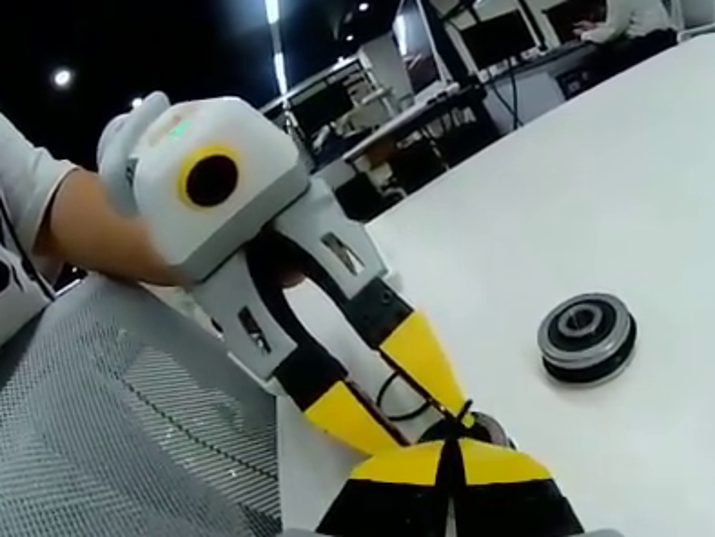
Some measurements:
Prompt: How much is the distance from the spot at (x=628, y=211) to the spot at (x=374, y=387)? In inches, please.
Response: About 8.0in

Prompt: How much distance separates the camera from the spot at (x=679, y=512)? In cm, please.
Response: About 6.5cm

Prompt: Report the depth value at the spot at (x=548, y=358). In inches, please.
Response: About 5.5in

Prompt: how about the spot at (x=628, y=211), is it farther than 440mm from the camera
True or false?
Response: False

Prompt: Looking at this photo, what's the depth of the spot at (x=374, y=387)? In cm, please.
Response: About 22.5cm

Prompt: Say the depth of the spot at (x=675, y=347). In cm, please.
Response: About 11.2cm

